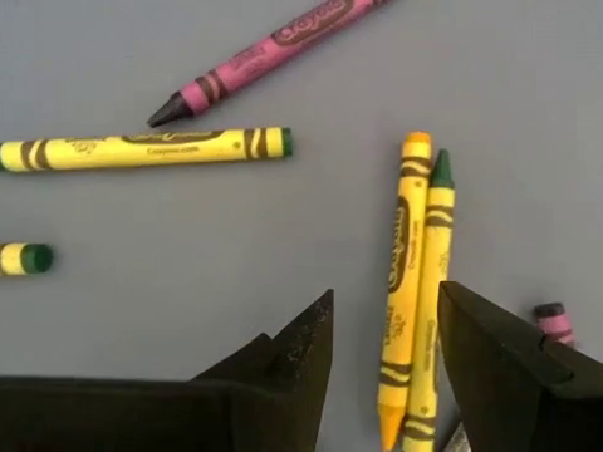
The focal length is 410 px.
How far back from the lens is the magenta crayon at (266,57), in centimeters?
The magenta crayon at (266,57) sits about 12.3 centimeters away.
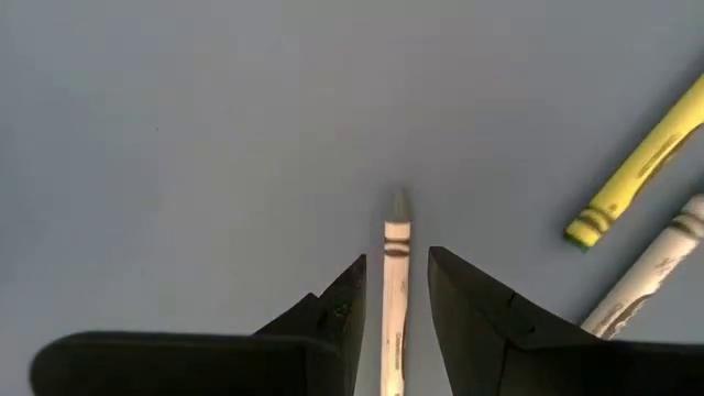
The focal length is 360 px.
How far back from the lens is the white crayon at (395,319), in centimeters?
The white crayon at (395,319) sits about 12.5 centimeters away.
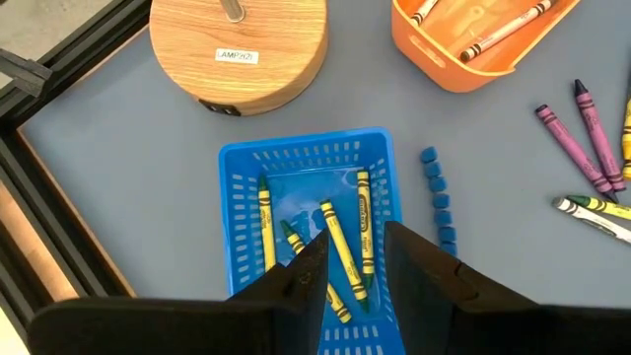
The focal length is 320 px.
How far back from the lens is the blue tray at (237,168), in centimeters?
The blue tray at (237,168) sits about 22.1 centimeters away.
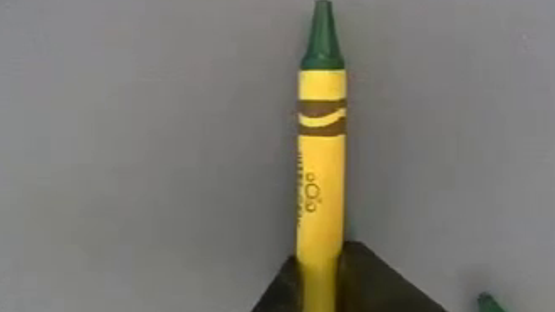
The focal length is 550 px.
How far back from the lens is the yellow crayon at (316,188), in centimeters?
The yellow crayon at (316,188) sits about 9.5 centimeters away.
